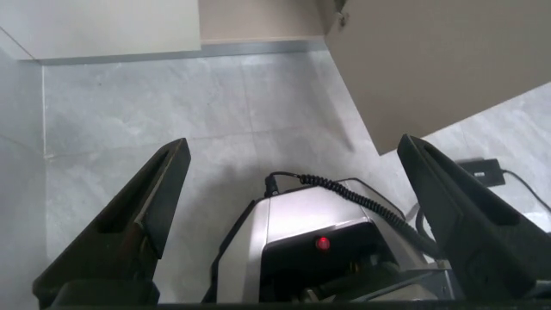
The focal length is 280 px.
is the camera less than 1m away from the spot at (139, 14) yes
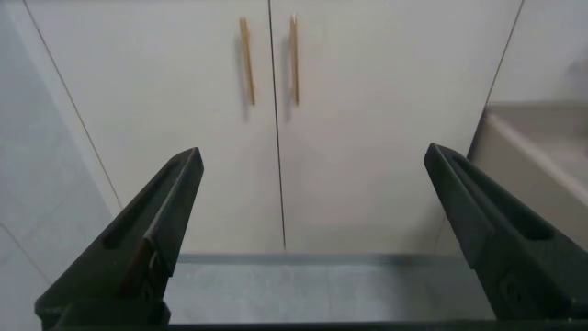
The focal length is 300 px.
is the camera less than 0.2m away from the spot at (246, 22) no
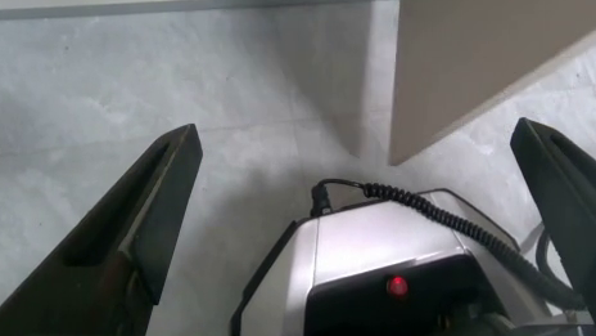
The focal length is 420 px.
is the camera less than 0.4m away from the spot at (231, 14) no
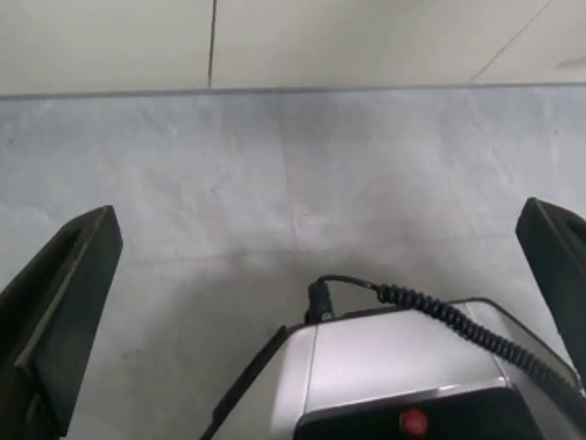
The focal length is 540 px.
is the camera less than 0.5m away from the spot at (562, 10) no
